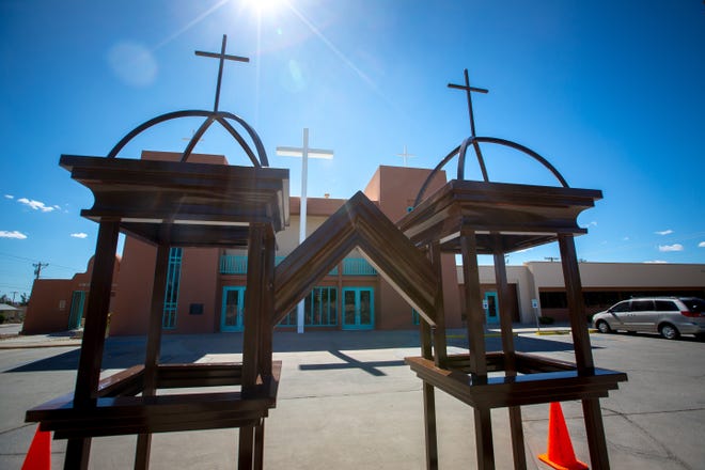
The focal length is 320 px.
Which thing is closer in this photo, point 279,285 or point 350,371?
point 279,285

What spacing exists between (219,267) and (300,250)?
1594 centimetres

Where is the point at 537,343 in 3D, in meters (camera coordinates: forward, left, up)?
(11.73, -6.86, -4.01)

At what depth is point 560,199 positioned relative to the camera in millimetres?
1931

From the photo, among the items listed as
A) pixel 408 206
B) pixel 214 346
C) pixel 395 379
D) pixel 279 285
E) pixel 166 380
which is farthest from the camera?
pixel 408 206

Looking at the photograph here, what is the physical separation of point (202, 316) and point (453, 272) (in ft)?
43.9

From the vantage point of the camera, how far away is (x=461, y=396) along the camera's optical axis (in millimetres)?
1723

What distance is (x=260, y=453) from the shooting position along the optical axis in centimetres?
196

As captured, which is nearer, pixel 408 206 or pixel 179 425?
pixel 179 425

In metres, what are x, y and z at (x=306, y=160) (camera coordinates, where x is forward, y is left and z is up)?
(16.12, 2.36, 3.78)

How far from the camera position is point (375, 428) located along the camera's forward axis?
13.0 ft

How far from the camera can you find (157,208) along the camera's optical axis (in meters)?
1.61

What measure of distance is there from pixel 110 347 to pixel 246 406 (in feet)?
43.0

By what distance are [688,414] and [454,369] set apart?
187 inches

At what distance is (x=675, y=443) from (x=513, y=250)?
10.2 ft

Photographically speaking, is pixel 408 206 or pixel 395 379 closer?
pixel 395 379

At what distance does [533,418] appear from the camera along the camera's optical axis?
442cm

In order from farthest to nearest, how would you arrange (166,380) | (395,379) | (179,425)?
(395,379) > (166,380) > (179,425)

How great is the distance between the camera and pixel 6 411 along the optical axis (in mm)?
4648

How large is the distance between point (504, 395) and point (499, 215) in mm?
984

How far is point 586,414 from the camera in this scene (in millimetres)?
1873

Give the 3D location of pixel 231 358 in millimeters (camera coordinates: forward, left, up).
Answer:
(8680, 3319, -3377)

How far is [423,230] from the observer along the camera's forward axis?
93.0 inches
